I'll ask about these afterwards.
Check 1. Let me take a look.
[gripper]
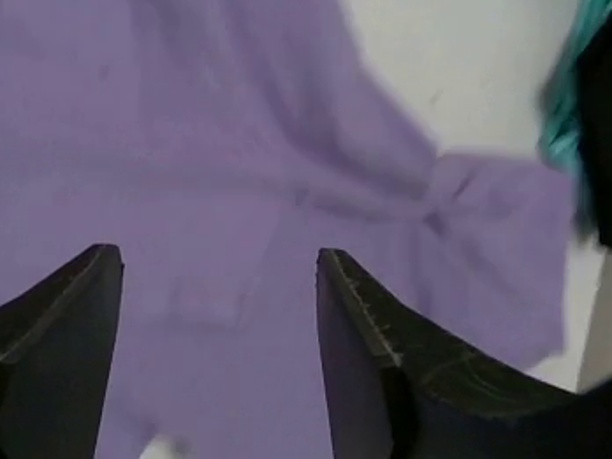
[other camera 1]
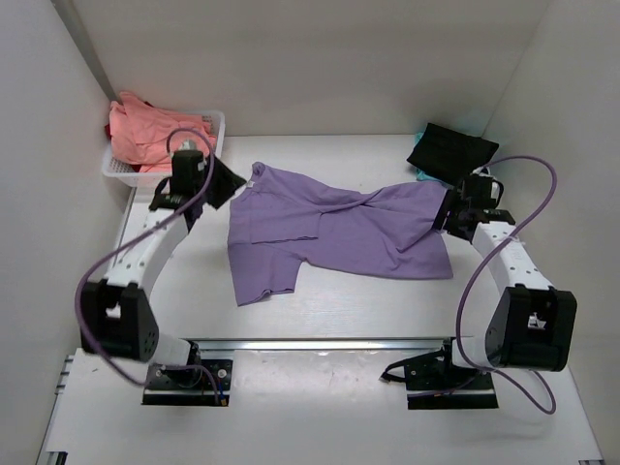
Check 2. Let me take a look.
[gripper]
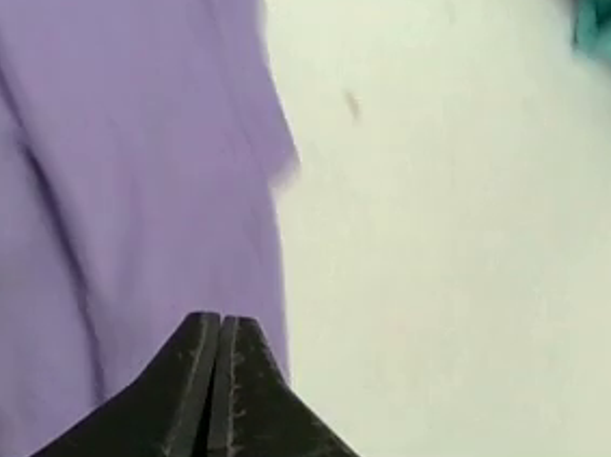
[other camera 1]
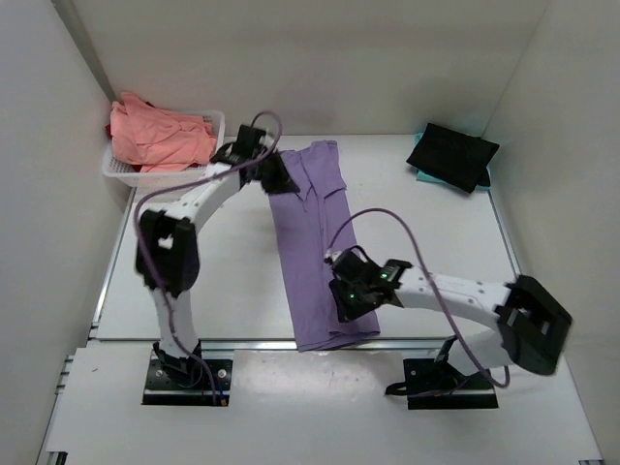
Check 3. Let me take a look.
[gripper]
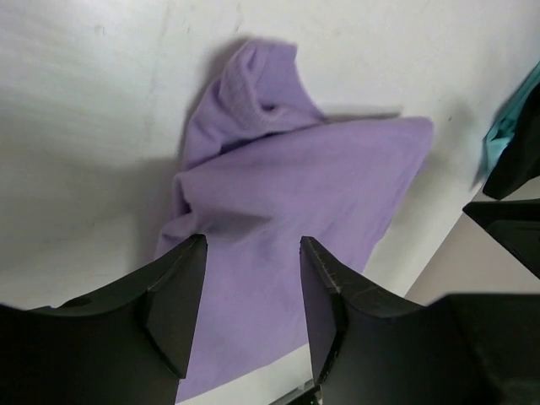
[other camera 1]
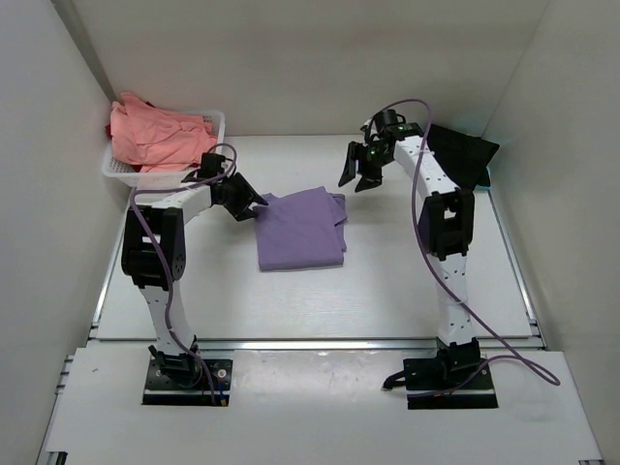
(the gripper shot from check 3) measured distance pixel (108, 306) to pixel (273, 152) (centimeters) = 13
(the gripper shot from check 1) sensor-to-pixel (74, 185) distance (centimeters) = 33
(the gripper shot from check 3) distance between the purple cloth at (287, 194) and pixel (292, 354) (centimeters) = 34
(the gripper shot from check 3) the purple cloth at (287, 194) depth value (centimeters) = 19
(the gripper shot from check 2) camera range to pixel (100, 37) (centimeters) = 28
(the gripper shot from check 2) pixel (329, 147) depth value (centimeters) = 36
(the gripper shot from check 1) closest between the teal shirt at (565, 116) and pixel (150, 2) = pixel (150, 2)
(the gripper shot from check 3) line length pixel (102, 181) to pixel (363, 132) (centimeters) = 16
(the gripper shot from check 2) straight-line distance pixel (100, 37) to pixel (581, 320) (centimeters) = 40
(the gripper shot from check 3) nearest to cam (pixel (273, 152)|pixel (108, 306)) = pixel (108, 306)
